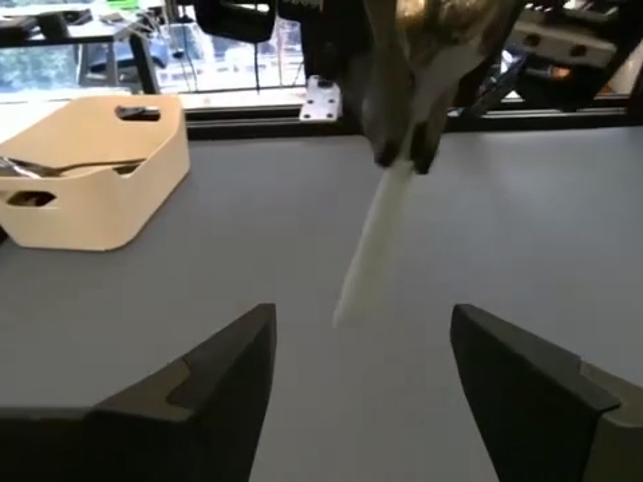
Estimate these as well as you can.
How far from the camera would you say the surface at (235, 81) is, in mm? 2587 millimetres or so.
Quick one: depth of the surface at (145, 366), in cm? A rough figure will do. Depth: 29 centimetres.
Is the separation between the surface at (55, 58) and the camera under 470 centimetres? yes
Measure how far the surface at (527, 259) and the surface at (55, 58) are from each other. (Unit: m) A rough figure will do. I get 3.31 metres.
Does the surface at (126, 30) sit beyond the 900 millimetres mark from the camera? yes
